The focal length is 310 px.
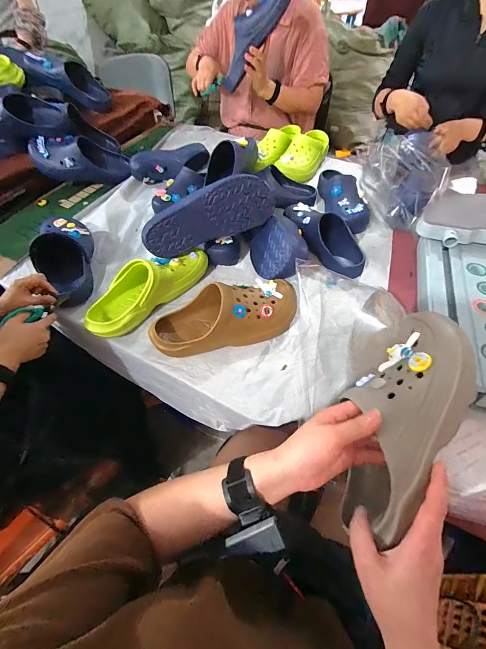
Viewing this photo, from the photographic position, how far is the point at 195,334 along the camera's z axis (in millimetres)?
627

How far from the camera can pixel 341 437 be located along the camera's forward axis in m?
0.322

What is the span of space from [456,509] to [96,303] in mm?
716

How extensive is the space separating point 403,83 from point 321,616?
1.495 meters

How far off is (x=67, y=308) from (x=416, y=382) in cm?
67.4

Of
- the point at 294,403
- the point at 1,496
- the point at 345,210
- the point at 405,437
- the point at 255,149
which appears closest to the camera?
the point at 405,437

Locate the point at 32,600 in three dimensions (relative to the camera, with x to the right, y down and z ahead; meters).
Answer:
(-0.157, 0.206, 0.231)

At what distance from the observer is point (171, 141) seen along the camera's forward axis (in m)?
1.242

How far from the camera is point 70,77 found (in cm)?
104.0

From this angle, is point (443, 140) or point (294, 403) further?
point (443, 140)

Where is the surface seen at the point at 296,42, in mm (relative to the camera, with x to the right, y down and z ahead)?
(192, -1013, 1086)

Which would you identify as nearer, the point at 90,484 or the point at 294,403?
the point at 294,403

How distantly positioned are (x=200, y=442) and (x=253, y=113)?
1.333 meters

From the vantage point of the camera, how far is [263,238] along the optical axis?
71.3cm

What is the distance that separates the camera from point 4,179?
0.865 m

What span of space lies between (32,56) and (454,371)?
1.519 m

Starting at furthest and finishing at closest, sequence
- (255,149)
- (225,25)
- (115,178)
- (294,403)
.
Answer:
(225,25)
(115,178)
(255,149)
(294,403)

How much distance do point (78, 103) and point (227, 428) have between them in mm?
1312

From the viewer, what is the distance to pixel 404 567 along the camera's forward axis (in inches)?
11.35

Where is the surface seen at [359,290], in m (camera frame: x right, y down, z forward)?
(0.263, -0.077, 0.694)

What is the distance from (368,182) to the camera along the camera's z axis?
971 millimetres

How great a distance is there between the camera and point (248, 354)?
607mm
